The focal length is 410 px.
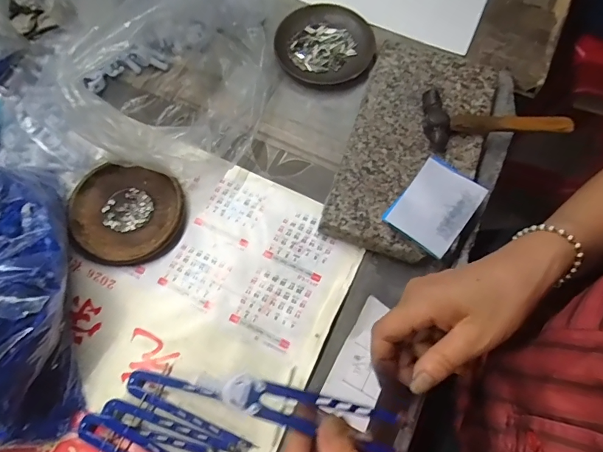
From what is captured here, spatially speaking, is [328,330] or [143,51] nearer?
[328,330]

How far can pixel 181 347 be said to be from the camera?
0.386 metres

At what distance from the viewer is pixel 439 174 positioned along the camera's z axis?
0.420 m

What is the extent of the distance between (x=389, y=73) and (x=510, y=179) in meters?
0.630

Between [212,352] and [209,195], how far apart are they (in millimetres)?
162

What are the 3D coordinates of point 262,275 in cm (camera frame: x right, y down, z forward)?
(-3.9, 4.9, 41.0)

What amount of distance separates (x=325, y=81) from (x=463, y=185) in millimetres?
201

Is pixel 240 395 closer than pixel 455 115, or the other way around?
pixel 240 395

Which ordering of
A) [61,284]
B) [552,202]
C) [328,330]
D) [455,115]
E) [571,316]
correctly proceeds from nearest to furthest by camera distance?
[571,316] < [61,284] < [328,330] < [455,115] < [552,202]

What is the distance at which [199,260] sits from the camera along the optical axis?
415mm

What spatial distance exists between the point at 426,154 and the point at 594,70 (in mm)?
482

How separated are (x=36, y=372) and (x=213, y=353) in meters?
0.143

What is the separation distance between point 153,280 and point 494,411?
326 mm

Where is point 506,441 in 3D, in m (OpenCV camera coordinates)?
(0.154, 0.163, 0.318)

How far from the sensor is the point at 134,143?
37.7 centimetres

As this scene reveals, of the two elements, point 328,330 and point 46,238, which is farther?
point 328,330

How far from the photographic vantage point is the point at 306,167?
0.452 meters

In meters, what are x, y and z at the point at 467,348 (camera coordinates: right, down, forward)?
(0.111, 0.082, 0.281)

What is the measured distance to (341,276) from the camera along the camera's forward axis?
407 mm

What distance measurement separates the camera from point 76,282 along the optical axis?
40.5 cm

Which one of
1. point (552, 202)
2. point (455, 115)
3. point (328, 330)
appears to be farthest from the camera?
point (552, 202)

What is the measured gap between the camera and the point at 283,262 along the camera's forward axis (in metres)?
0.414

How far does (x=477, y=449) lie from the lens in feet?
1.179
